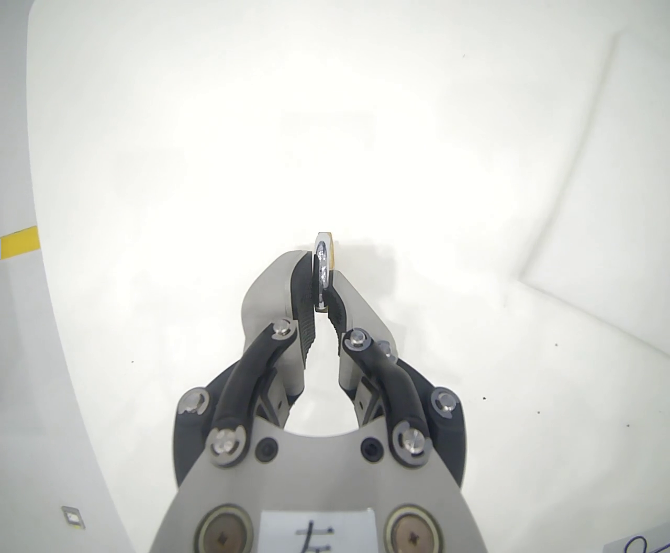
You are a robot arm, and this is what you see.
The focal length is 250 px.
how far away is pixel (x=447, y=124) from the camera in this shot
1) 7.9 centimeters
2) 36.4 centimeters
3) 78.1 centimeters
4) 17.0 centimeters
4

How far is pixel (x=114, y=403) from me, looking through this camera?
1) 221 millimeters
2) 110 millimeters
1

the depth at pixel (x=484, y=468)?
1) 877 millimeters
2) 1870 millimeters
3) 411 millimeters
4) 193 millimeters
4

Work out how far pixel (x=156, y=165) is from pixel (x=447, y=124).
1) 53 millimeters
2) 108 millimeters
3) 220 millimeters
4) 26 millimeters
3

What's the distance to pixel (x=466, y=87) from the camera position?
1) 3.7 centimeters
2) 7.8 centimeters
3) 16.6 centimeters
3

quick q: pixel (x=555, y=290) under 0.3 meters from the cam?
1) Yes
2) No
1

